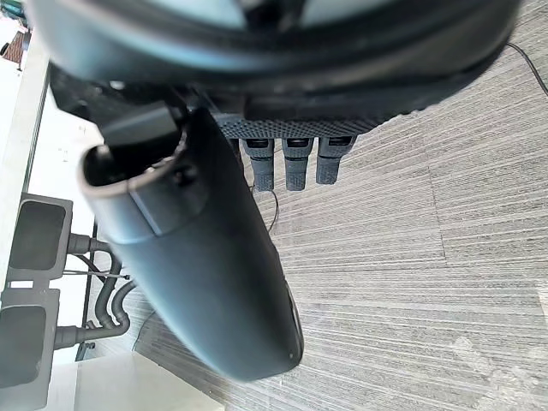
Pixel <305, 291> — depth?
About 0.822 meters

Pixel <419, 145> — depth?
About 0.621 meters

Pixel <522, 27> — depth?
About 0.495 meters

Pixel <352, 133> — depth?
About 0.091 meters

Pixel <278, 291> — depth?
About 0.065 meters

